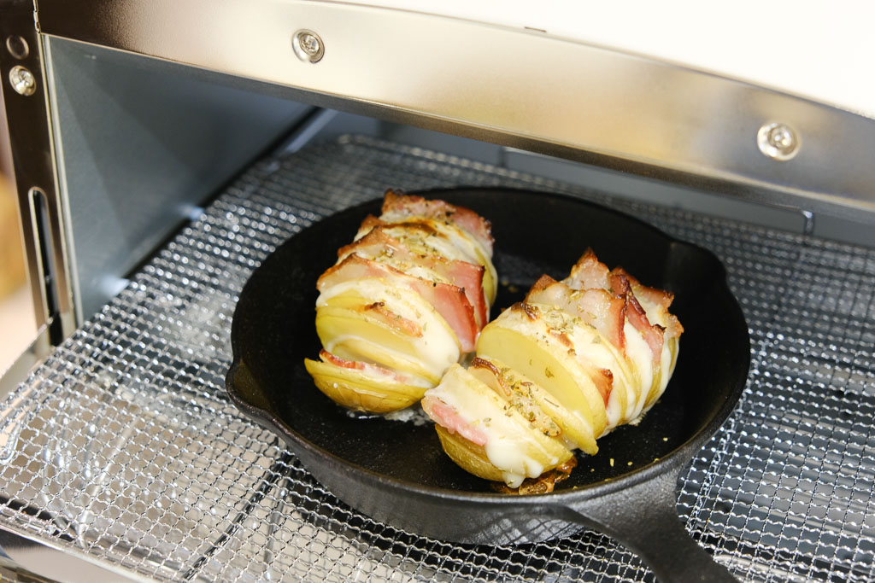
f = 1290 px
depth from camera for the bacon slice @ (426, 288)
Roughly is fine. Write numbers in words. forty-nine centimetres
How far off is the hasselback potato @ (557, 374) from whoever took this picture? Roughly is fine. Write numbers in words. forty-six centimetres
Which is further off, the point at (615, 55) or the point at (132, 456)? the point at (132, 456)
